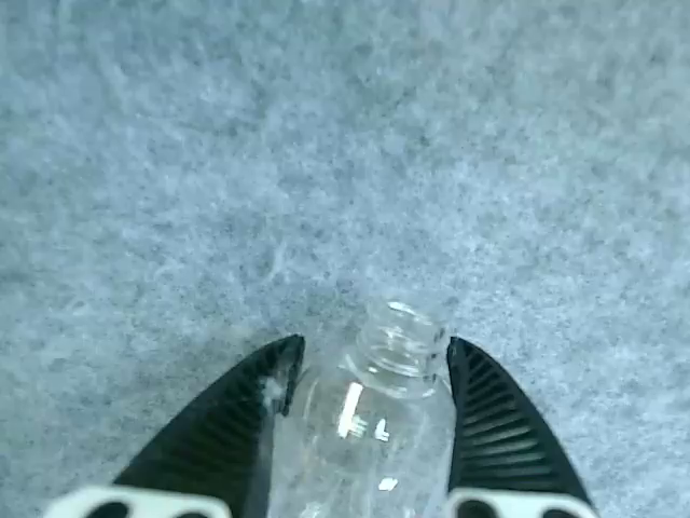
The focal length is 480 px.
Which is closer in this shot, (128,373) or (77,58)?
(77,58)

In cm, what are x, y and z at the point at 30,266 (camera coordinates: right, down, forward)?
(-8.0, 0.2, 12.0)

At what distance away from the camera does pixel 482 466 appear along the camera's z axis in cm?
8.3

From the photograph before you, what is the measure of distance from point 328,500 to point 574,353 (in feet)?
0.268

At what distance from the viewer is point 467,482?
0.264 feet

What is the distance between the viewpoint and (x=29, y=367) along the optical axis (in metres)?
0.129

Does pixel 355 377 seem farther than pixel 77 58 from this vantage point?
Yes

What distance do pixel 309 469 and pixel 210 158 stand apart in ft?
0.296

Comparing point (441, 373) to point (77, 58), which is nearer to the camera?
point (77, 58)

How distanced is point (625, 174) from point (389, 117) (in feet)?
0.194

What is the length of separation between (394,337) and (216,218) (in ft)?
0.176

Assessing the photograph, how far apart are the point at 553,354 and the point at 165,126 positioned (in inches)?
4.50

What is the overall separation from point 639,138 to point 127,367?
0.141 metres

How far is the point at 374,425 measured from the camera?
0.440 feet

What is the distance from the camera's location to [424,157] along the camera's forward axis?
114mm

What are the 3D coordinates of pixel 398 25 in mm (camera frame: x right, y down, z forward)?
(9, -50, 105)

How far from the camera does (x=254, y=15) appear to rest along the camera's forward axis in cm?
10.3

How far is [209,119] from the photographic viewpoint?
11.0 centimetres

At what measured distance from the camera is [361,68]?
10.7cm

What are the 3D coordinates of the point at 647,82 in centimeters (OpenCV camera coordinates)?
(6.6, -4.0, 11.1)

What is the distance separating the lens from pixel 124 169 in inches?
4.44
